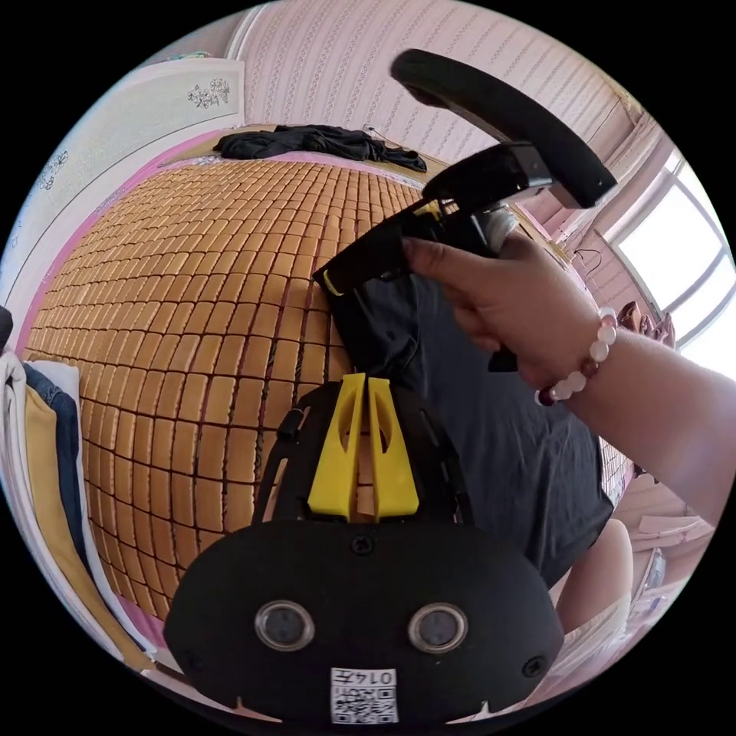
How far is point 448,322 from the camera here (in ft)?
0.96

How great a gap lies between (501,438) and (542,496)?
129 mm

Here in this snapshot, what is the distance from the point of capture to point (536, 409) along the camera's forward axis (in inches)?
11.38

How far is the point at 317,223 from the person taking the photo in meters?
0.31

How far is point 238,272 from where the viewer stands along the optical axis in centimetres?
22.8

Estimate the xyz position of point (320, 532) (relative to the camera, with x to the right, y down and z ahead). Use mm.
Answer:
(-13, 42, 48)

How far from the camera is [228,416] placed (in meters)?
0.17

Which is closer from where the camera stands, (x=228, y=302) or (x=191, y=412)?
(x=191, y=412)

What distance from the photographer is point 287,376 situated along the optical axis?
199mm

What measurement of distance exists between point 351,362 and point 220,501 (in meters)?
0.18

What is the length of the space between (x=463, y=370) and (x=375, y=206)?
39.9 cm

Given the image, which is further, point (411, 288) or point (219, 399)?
point (411, 288)

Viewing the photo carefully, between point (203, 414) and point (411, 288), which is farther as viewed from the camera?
point (411, 288)

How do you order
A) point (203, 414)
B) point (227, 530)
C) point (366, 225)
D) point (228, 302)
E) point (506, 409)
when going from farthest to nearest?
point (366, 225), point (506, 409), point (228, 302), point (203, 414), point (227, 530)

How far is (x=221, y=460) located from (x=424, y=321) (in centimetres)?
27.6

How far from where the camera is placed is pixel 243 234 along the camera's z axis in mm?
256

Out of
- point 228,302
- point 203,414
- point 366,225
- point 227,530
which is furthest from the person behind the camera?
point 366,225

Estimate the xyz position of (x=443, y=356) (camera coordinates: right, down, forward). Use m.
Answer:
(0.093, -0.024, 0.266)

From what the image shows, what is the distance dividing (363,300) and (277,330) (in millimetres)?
105

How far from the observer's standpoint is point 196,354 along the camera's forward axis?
0.18 m

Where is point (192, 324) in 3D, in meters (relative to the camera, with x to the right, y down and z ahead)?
(-0.199, -0.057, 0.187)

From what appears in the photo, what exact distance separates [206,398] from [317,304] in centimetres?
15.7

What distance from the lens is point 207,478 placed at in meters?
0.14
